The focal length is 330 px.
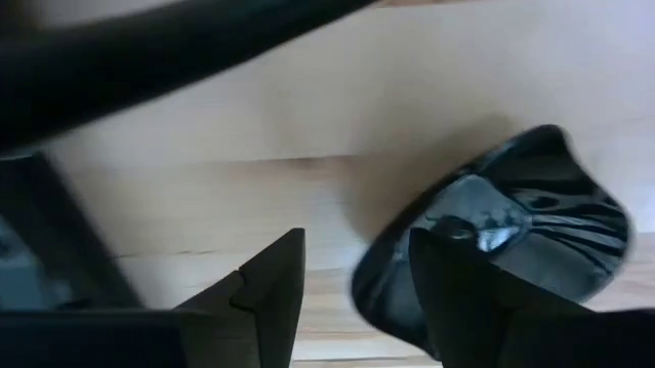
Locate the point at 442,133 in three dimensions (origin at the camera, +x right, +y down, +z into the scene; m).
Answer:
(0.039, -0.017, 0.111)

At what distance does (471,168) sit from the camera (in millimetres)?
110

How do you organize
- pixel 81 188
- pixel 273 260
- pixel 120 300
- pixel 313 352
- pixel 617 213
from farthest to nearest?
pixel 313 352 > pixel 120 300 > pixel 81 188 > pixel 617 213 > pixel 273 260

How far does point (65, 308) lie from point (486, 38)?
0.612 ft

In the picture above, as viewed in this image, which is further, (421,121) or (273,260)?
(421,121)

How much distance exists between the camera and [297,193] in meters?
0.127

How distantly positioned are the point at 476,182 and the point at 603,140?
4.7 cm

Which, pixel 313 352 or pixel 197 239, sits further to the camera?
pixel 313 352

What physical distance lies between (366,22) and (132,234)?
0.124m

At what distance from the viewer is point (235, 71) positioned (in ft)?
0.327

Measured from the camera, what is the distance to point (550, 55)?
0.314 ft

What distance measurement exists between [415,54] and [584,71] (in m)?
0.051

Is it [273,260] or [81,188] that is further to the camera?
[81,188]

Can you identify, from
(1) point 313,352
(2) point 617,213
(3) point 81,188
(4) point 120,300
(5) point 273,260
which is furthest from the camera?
(1) point 313,352

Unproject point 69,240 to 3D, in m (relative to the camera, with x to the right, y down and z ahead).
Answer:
(-0.099, 0.022, 0.126)

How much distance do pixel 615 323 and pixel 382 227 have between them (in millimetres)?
97

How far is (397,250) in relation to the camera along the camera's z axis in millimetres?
119

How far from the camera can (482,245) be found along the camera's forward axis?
113 millimetres

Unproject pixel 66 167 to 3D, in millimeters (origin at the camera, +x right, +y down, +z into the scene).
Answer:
(-96, -6, 122)

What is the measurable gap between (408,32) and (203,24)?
0.055 m

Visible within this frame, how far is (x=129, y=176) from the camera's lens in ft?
0.403

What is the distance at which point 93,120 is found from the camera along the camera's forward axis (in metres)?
0.099

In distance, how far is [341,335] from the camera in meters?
0.186
